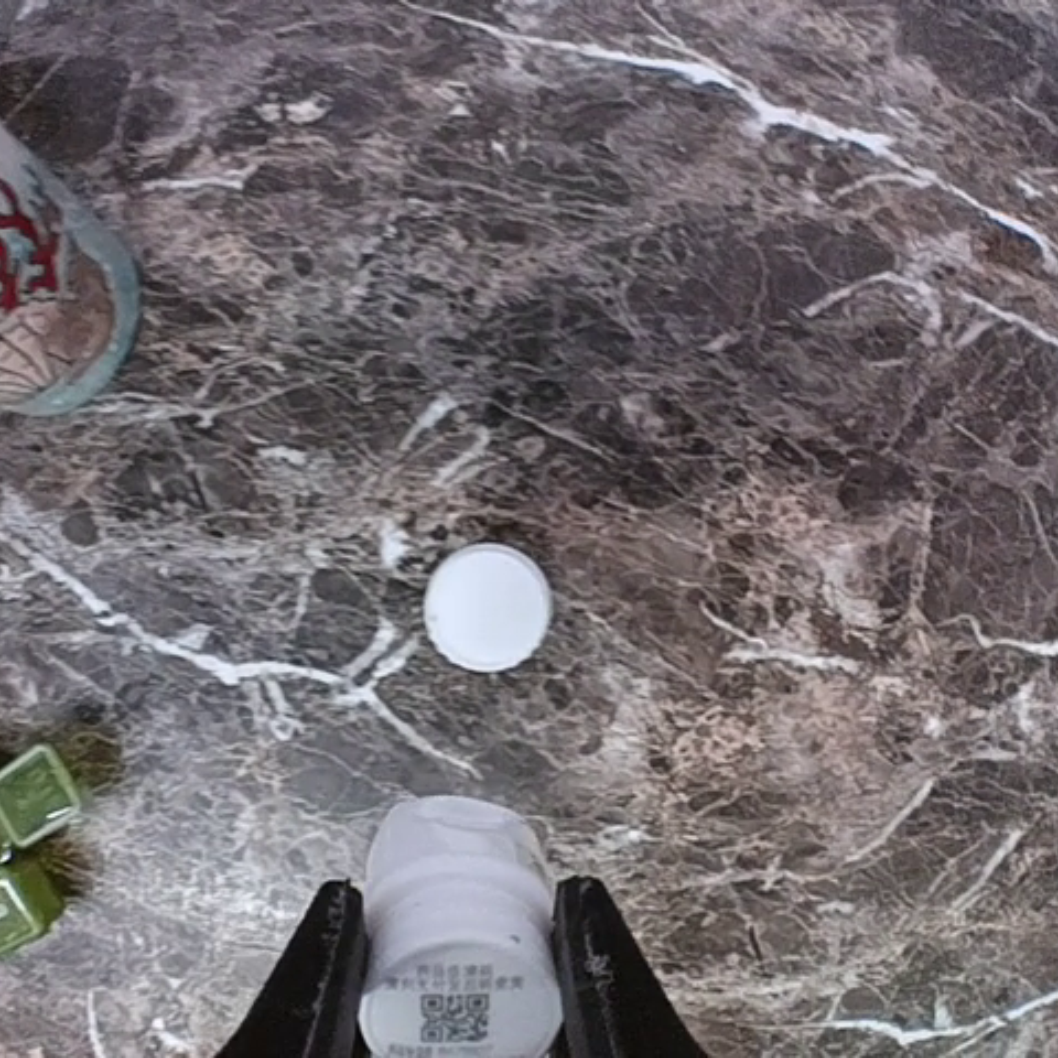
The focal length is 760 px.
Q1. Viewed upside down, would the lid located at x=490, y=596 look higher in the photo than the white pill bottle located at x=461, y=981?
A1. No

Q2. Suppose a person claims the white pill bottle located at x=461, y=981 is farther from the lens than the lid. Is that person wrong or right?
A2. Wrong

